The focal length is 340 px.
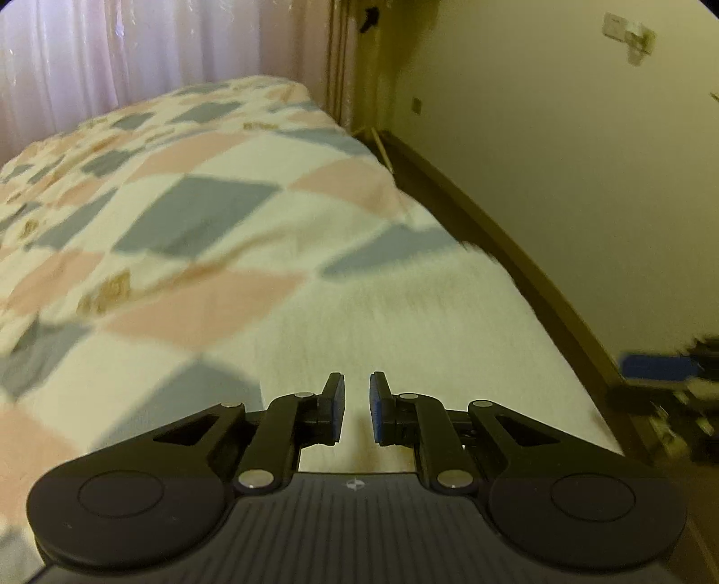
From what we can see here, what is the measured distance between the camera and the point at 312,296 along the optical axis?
0.790 ft

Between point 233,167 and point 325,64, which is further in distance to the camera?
point 325,64

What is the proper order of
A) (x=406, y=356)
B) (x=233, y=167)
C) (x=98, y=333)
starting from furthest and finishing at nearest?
(x=233, y=167) → (x=98, y=333) → (x=406, y=356)

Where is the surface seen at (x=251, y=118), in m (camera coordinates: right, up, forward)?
(-0.217, 0.383, 0.599)

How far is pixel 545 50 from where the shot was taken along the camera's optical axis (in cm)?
79.0

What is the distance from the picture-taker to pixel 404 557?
0.041 metres

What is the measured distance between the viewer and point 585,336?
1014 millimetres

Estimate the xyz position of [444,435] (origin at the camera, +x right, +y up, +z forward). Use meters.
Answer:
(0.022, -0.033, 0.077)

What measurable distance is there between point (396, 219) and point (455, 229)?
3.562 feet

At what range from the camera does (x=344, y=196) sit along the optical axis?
16.01 inches

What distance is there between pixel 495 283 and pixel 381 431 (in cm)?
18.4

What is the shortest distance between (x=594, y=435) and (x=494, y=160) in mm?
1361

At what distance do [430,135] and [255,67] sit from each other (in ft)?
3.253

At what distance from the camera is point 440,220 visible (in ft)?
4.729

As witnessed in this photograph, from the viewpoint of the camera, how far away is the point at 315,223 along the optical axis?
1.244 feet

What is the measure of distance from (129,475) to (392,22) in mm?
2029

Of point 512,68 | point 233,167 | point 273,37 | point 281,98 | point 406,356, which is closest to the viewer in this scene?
point 406,356

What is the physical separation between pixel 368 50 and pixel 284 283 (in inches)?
68.44

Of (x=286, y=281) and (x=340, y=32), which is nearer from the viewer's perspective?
(x=286, y=281)

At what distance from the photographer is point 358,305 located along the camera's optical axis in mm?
232

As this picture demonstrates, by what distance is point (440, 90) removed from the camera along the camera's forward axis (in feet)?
4.586

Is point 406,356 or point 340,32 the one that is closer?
point 406,356

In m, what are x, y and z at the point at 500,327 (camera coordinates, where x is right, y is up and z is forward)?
(0.099, -0.017, 0.215)
